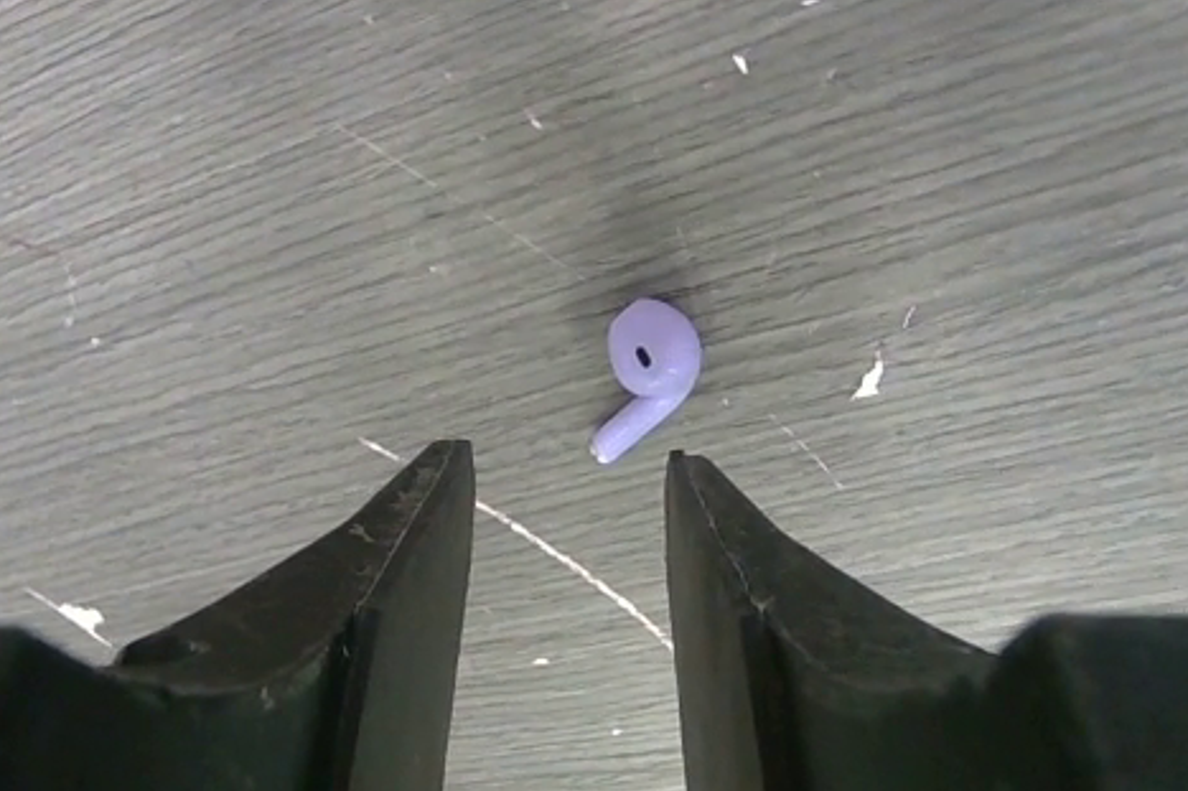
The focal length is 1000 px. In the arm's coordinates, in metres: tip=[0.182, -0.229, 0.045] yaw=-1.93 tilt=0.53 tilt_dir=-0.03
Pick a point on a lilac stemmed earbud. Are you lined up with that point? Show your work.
Lilac stemmed earbud: at (655, 347)
Spot straight below the gripper: (600, 377)
Error right in the image ≈ 0.011 m
Error up in the image ≈ 0.011 m
Image right, in the arm's axes = (cos(yaw), sin(yaw)) = (cos(-1.93), sin(-1.93)) = (-0.352, -0.936)
Image up, in the arm's axes = (-sin(yaw), cos(yaw)) = (0.936, -0.352)
Move = error right × image right + error up × image up = 0.011 × (-0.352, -0.936) + 0.011 × (0.936, -0.352) = (0.006, -0.014) m
New position = tip + move = (0.182, -0.229) + (0.006, -0.014) = (0.188, -0.243) m
Distance to move = √(0.006² + (-0.014)²) = 0.015 m
Lined up (within 0.02 m)? 0.015 < 0.02, so yes
